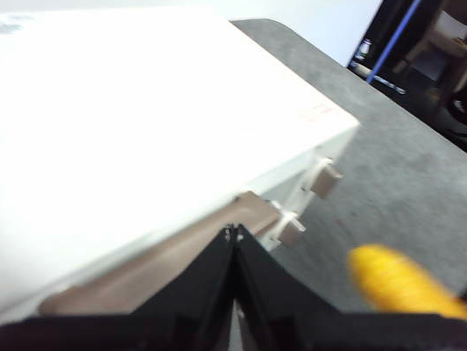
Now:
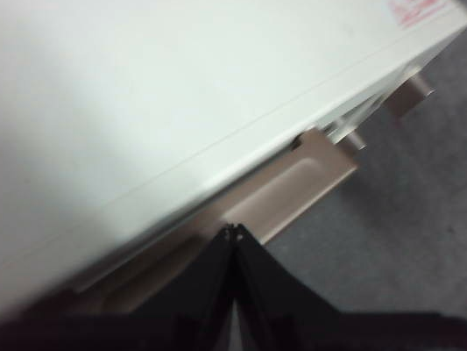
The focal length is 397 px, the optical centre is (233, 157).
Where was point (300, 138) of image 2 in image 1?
[240, 197]
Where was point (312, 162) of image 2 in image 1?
[247, 209]
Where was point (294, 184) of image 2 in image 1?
[235, 222]
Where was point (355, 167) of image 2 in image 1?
[279, 213]
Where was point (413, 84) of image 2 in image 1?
[328, 172]
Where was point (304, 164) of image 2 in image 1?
[242, 210]
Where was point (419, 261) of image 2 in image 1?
hidden
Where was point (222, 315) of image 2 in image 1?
on the gripper
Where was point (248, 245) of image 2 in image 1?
on the gripper
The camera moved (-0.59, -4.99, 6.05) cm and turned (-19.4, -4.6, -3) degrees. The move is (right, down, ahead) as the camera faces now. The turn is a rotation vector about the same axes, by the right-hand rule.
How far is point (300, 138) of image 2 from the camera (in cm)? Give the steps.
Match in image 1: (240, 197)
Lens distortion: small
With the camera's turn undone = (240, 197) rotated by (19.4, 4.6, 3) degrees = (274, 62)
Shift in y = 62 − 138 = -76 px
Pixels from centre = 62 − 157 = -95 px
Depth = (focal length × move down − pixels from centre × move ahead) / shift = (397 × (-4.99) − (-95) × 6.05) / (-76) = (-1981.03 − (-574.75)) / (-76) = -1406.28 / (-76) = 18.5 cm
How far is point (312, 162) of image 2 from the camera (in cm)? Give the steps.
Match in image 1: (247, 209)
Lens distortion: small
With the camera's turn undone = (247, 209) rotated by (19.4, 4.6, 3) degrees = (281, 75)
Shift in y = 75 − 162 = -87 px
Pixels from centre = 75 − 157 = -82 px
Depth = (focal length × move down − pixels from centre × move ahead) / shift = (397 × (-4.99) − (-82) × 6.05) / (-87) = (-1981.03 − (-496.1)) / (-87) = -1484.93 / (-87) = 17.1 cm
